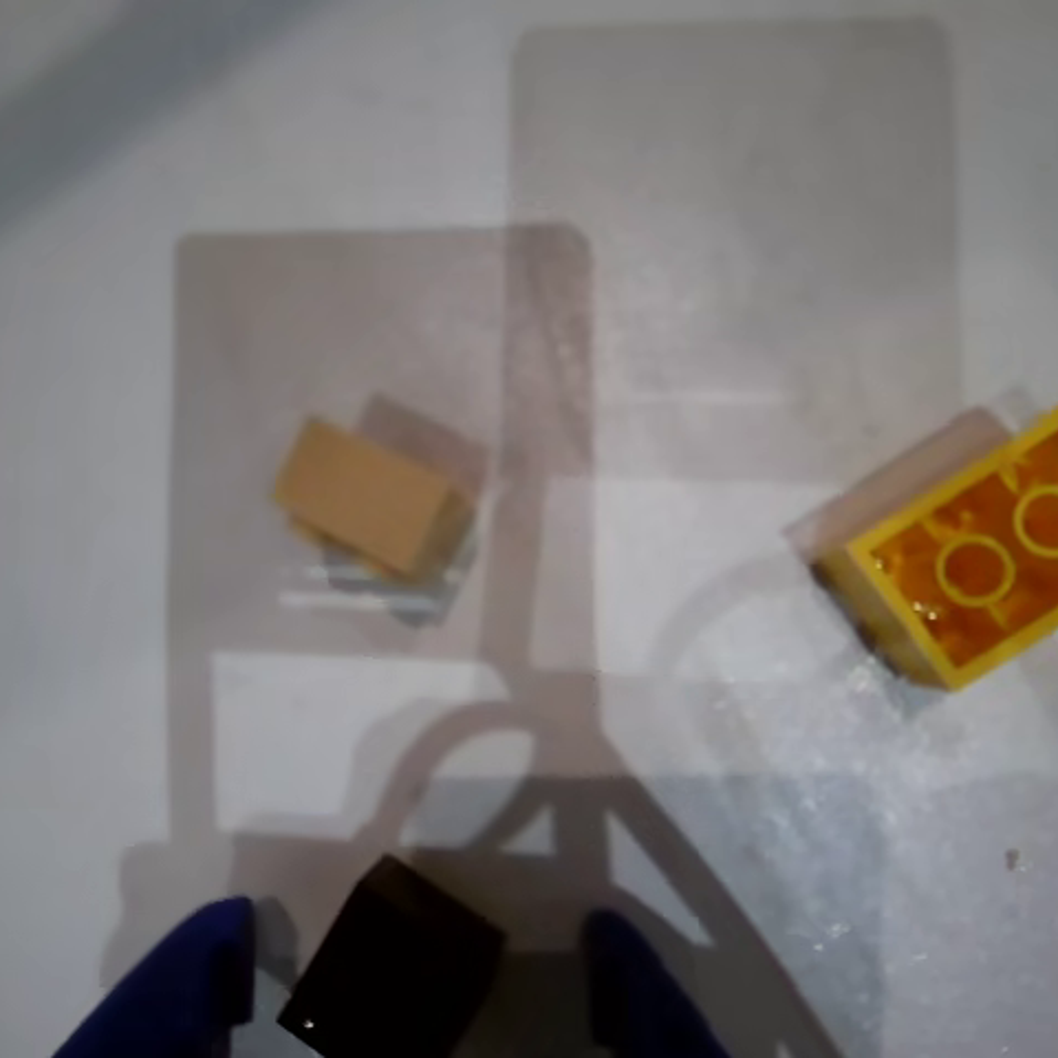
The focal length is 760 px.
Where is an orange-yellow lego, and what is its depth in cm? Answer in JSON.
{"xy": [981, 567], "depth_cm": 6.7}
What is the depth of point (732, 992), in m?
0.07
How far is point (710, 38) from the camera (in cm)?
8.0
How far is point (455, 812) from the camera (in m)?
0.08
